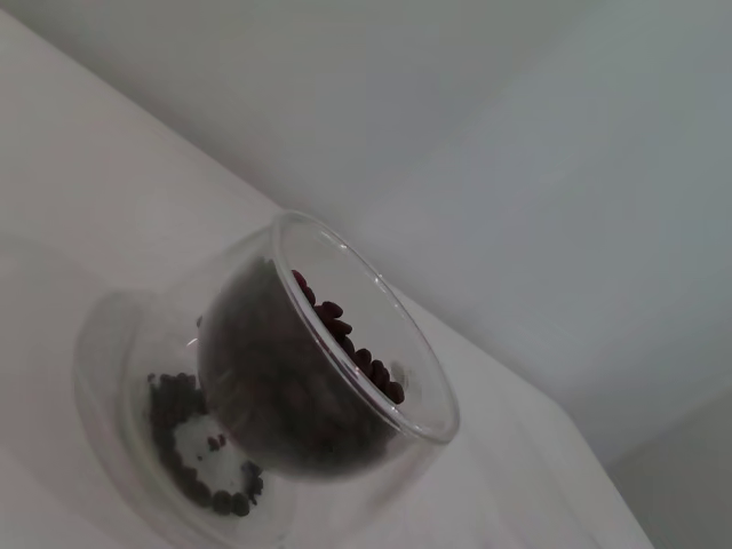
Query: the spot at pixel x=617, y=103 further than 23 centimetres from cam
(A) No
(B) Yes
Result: (B)
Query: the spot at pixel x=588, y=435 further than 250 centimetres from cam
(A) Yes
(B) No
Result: (B)
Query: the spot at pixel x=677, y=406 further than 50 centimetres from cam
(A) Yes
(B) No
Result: (A)
